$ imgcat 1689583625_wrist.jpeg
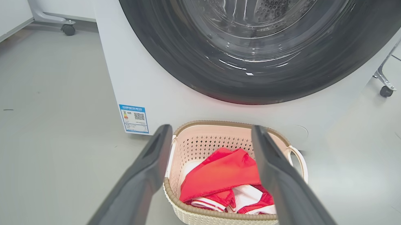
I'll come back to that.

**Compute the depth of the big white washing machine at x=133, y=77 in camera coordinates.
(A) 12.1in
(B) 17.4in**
(B) 17.4in

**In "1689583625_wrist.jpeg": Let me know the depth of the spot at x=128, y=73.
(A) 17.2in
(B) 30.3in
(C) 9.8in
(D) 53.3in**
(A) 17.2in

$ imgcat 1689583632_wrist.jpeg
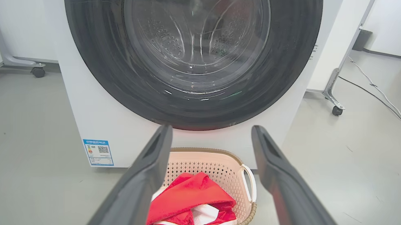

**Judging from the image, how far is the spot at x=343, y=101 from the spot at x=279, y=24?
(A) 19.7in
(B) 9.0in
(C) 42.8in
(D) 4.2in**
(C) 42.8in

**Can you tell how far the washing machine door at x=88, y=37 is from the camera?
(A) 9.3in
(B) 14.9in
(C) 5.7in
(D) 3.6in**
(B) 14.9in

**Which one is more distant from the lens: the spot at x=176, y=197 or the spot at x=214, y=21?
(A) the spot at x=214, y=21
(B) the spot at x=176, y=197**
(B) the spot at x=176, y=197

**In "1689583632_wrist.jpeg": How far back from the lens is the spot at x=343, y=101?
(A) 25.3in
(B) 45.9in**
(B) 45.9in

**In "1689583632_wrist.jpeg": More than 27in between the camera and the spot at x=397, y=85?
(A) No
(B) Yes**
(B) Yes

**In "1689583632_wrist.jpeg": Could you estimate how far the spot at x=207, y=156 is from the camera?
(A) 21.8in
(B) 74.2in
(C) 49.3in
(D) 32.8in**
(A) 21.8in

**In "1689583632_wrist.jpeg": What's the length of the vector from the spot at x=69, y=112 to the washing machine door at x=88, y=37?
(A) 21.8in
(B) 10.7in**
(A) 21.8in

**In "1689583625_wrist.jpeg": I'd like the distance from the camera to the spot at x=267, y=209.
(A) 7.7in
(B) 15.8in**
(B) 15.8in

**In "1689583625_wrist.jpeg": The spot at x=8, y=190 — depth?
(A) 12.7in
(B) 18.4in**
(B) 18.4in

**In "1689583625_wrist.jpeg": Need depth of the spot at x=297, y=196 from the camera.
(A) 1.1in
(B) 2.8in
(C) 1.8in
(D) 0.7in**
(B) 2.8in

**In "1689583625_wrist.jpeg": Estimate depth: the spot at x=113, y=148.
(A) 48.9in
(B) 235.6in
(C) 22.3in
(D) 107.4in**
(C) 22.3in

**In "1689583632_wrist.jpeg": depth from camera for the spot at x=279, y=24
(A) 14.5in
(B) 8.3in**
(A) 14.5in

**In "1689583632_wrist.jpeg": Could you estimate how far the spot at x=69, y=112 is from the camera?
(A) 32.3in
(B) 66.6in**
(A) 32.3in

